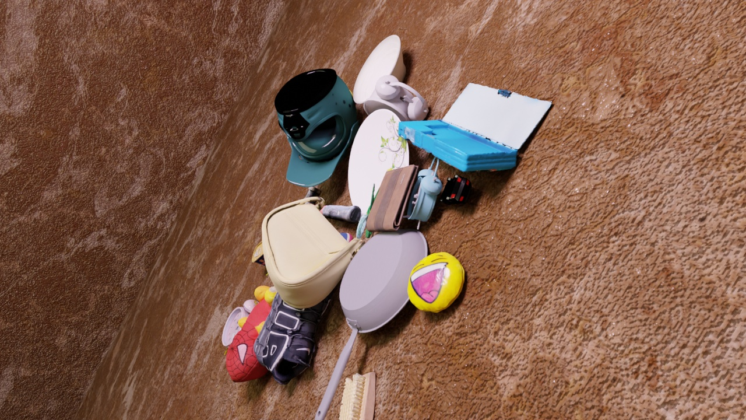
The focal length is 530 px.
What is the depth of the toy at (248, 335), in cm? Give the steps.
Edge pixels: (257, 286), (247, 381)
Real size ≈ 21.0 cm
Apparent size = √((257 - 247)² + (381 - 286)²) = 96 px
Depth = focal length · real size / apparent size = 530 · 21.0 / 96 = 115.9 cm
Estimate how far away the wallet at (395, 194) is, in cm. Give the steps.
Edge pixels: (402, 167), (380, 231)
Real size ≈ 11.9 cm
Apparent size = √((402 - 380)² + (231 - 167)²) = 68 px
Depth = focal length · real size / apparent size = 530 · 11.9 / 68 = 92.8 cm
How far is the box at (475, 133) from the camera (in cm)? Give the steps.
Edge pixels: (398, 123), (518, 153)
Real size ≈ 20.0 cm
Apparent size = √((518 - 398)² + (153 - 123)²) = 124 px
Depth = focal length · real size / apparent size = 530 · 20.0 / 124 = 85.5 cm
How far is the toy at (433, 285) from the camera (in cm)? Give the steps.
Edge pixels: (436, 252), (436, 312)
Real size ≈ 8.9 cm
Apparent size = 312 - 252 = 60 px
Depth = focal length · real size / apparent size = 530 · 8.9 / 60 = 78.6 cm
